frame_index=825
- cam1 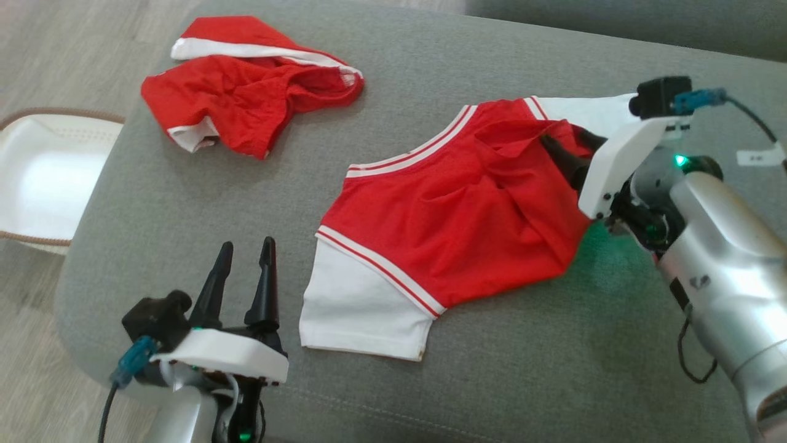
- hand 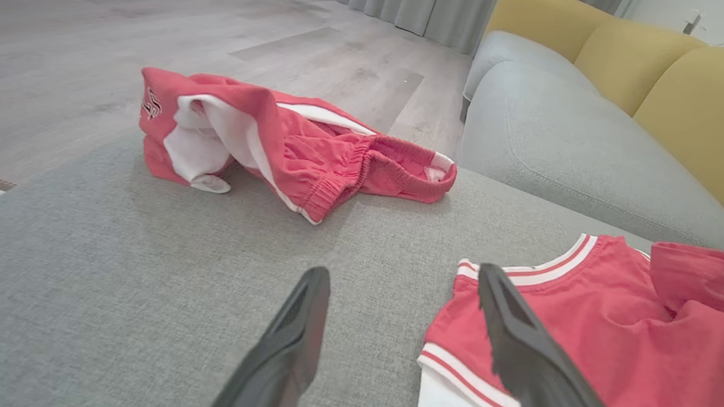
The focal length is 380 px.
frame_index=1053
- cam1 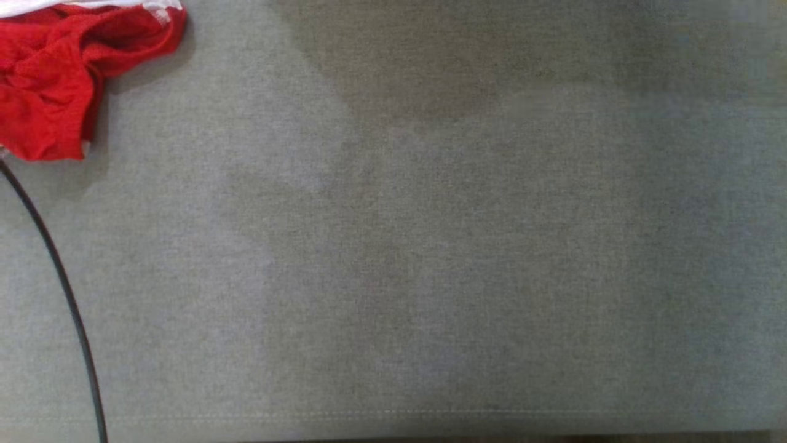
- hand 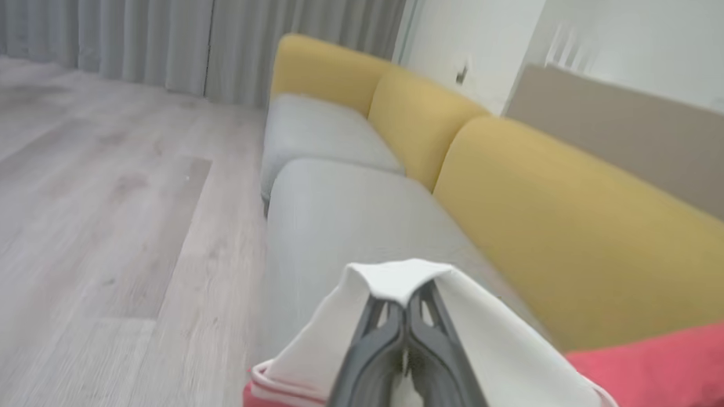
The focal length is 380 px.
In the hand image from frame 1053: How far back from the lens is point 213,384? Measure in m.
0.891
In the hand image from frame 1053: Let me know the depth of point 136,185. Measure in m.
1.665
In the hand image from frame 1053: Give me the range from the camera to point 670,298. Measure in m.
0.602
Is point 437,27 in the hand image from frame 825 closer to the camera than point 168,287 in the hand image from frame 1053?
Nope.
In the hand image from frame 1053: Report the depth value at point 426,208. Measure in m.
1.233
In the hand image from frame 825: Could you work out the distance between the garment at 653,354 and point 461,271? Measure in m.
0.126
